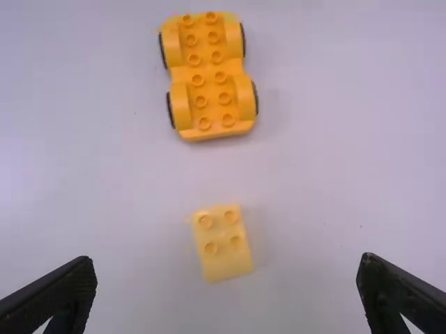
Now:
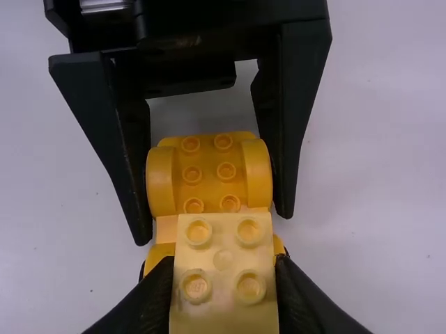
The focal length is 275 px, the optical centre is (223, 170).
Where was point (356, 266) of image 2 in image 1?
[292, 117]
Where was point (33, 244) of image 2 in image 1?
[83, 92]
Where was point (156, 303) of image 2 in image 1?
on the gripper
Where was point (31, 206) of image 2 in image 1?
[79, 68]
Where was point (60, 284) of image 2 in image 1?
[105, 116]
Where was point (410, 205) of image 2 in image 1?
[335, 83]
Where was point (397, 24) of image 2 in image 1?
out of view
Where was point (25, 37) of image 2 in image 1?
out of view
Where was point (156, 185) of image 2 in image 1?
[169, 47]
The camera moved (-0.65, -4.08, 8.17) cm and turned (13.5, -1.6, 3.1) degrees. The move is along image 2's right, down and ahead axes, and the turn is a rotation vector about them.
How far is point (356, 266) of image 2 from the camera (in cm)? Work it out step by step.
In image 1: (292, 117)
Lens distortion: small
Without the rotation = (292, 117) rotated by (-13.5, 1.6, -3.1) degrees = (298, 178)
Disparity in y = 178 - 266 = -88 px
Pixels from centre = 178 - 170 = 8 px
Depth = (focal length * move down - pixels from centre * move ahead) / disparity = (275 * (-4.08) - 8 * 8.17) / (-88) = (-1122 - 65.36) / (-88) = -1187.36 / (-88) = 13.5 cm
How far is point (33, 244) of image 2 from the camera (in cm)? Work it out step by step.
In image 1: (83, 92)
Lens distortion: small
Without the rotation = (83, 92) rotated by (-13.5, 1.6, -3.1) degrees = (95, 166)
Disparity in y = 166 - 244 = -78 px
Pixels from centre = 166 - 170 = -4 px
Depth = (focal length * move down - pixels from centre * move ahead) / disparity = (275 * (-4.08) - (-4) * 8.17) / (-78) = (-1122 - (-32.68)) / (-78) = -1089.32 / (-78) = 14.0 cm
